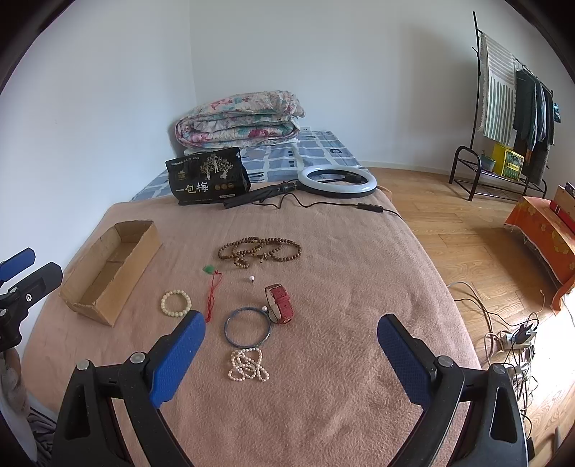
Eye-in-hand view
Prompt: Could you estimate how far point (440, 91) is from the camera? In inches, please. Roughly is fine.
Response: Its depth is about 46 in.

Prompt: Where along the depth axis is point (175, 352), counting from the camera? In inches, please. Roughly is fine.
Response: About 3 in from the camera.

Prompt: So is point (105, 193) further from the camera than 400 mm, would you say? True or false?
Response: True.

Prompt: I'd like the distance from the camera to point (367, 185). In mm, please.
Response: 596 mm, roughly.

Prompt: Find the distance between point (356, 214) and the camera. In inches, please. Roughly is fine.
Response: Roughly 20 in from the viewpoint.

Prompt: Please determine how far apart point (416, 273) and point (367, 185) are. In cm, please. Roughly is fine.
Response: About 33 cm.

